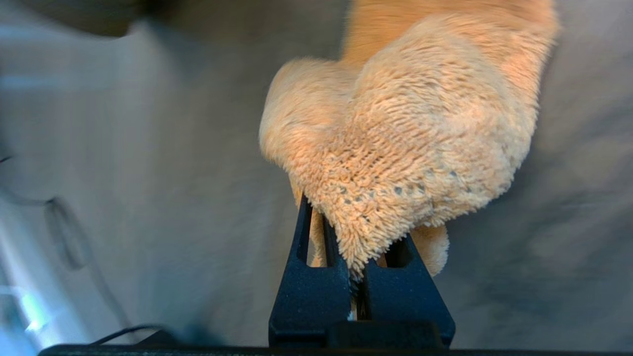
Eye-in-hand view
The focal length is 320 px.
1. I want to know how far the spot at pixel 222,86 is from the spot at pixel 605,172. Answer in centimetres. Reply in plain English.
About 22.5 cm apart.
2. I want to know how far the spot at pixel 533,256 is from the spot at pixel 293,50. Answer in centimetres. Reply in plain English.
About 15.6 cm apart.
3. I want to know how far the spot at pixel 584,36 is from the spot at pixel 558,279. Answer in centimetres. Reply in plain English.
About 8.2 cm apart.
4. Which has the larger distance to the camera, the spot at pixel 584,36 or the spot at pixel 293,50? Reply in plain English.
It would be the spot at pixel 293,50.
5. depth check: the spot at pixel 222,86 beyond the spot at pixel 533,256?
yes
6. Less than 16 cm between the lens and the spot at pixel 605,172?
yes
7. depth of the spot at pixel 612,261
Answer in centimetres. Reply in plain English.
I'd say 10.3 cm.
8. What's the distance from my viewpoint to the spot at pixel 558,279? Answer in centimetres. Reply in plain English.
I'd say 11.2 cm.
